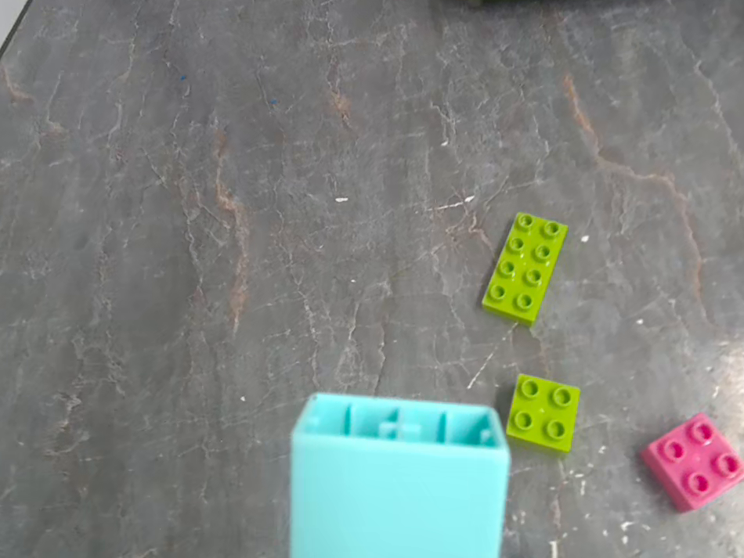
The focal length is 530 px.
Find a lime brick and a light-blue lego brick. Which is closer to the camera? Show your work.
Lime brick: pixel (536, 238), depth ≈ 32.0 cm
Light-blue lego brick: pixel (401, 466), depth ≈ 7.7 cm
Comparison: 7.7 < 32.0
Closer to the camera: light-blue lego brick
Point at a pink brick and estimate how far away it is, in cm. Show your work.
Location: (693, 459)
Opposite edges: (663, 485), (726, 440)
Span in pixels = √((726 - 663)² + (485 - 440)²) = 77 px
Actual span ≈ 3.5 cm
Distance = focal length · actual span / span in pixels = 530 · 3.5 / 77 = 24.1 cm
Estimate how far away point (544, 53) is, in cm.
39.2
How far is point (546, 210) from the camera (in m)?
0.34
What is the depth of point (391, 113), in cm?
39.5
